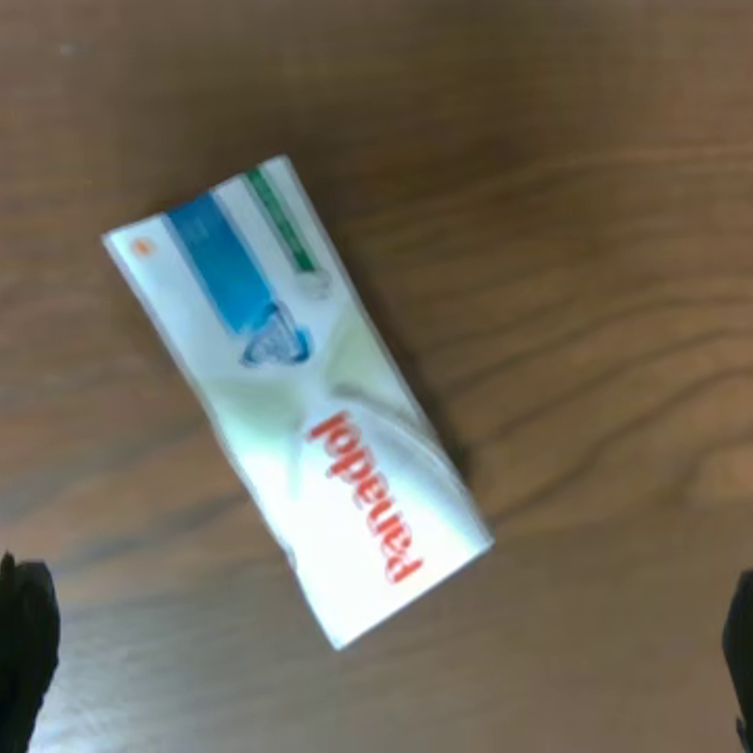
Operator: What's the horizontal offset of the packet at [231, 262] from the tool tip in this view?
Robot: 4.0 cm to the left
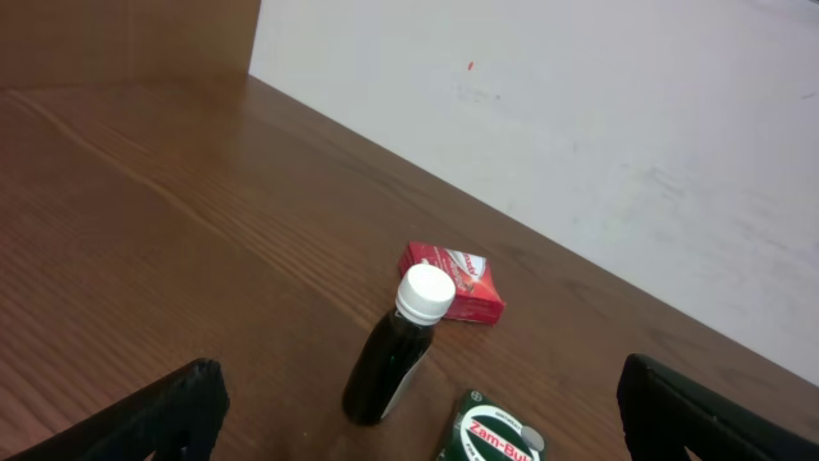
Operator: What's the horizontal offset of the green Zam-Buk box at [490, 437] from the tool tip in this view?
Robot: 5.0 cm to the right
